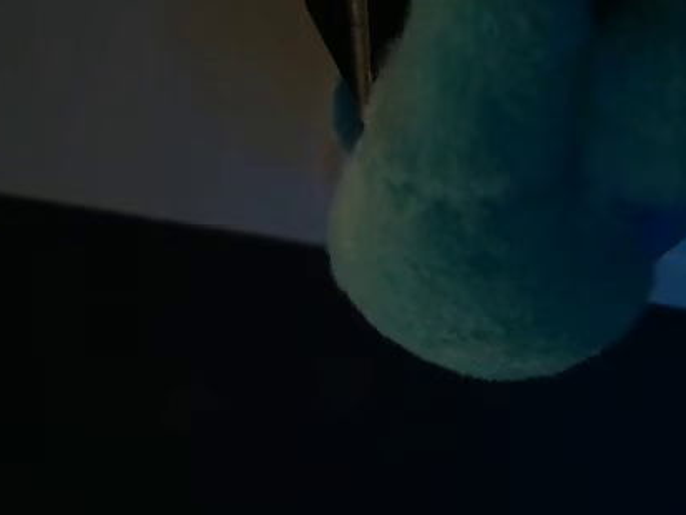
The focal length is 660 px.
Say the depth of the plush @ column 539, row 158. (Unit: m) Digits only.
0.062
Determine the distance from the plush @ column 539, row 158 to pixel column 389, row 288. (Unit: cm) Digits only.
2.1
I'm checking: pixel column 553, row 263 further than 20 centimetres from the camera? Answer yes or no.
no
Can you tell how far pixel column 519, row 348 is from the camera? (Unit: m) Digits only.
0.073
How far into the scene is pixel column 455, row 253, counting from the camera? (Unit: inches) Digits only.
2.6
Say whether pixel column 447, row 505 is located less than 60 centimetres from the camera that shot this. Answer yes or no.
yes
